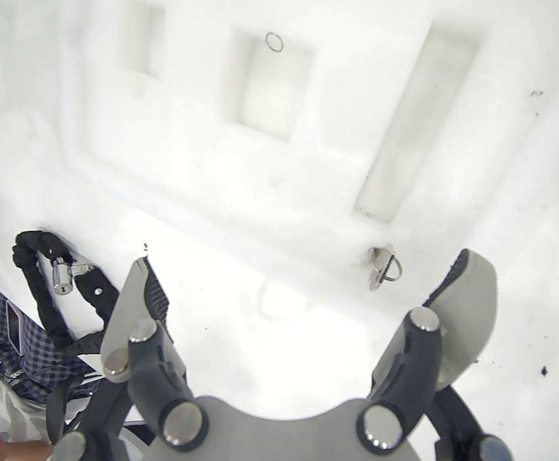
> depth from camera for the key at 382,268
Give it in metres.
0.146 m
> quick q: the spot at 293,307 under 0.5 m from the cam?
yes
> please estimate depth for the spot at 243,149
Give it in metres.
0.172 m
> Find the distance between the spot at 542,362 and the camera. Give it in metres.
0.154 m
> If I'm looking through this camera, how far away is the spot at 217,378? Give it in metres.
0.298 m
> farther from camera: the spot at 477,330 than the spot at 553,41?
no
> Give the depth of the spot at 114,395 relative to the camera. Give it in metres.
0.078 m
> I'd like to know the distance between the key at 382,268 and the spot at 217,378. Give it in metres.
0.252 m
